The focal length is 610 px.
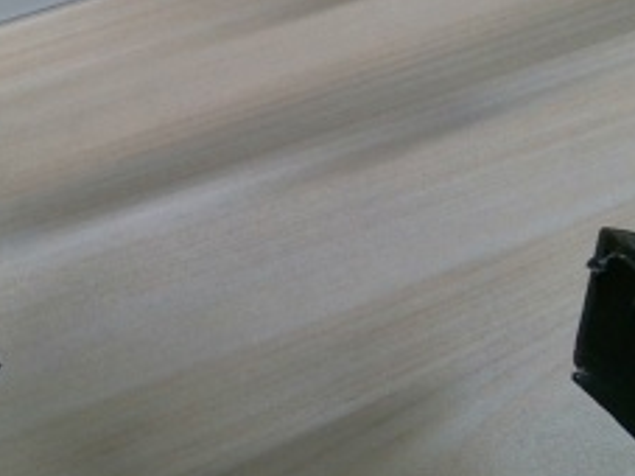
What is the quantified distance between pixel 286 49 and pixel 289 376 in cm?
8.0

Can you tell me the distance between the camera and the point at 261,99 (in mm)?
146

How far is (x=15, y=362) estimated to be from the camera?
11.8cm

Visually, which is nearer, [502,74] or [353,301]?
[353,301]

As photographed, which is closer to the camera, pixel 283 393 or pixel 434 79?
pixel 283 393

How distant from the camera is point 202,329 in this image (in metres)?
0.126

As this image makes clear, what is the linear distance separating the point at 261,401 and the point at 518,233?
6.8 centimetres

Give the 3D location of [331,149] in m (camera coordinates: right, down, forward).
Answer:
(0.003, -0.021, 0.144)

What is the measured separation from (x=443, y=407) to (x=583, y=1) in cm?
11.3

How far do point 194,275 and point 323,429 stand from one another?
4.1 cm

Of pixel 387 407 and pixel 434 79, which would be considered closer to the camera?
pixel 387 407

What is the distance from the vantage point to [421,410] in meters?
0.128

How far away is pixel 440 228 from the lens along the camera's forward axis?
0.464 ft

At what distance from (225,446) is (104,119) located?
79mm

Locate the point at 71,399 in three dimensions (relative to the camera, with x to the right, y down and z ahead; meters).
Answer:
(-0.050, 0.033, 0.118)

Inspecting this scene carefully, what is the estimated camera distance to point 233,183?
138 mm

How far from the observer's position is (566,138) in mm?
154

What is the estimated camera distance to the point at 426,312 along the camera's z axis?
135 mm

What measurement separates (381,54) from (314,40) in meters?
0.017

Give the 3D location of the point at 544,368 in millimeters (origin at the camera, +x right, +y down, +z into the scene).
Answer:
(46, 27, 135)

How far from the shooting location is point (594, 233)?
147 millimetres
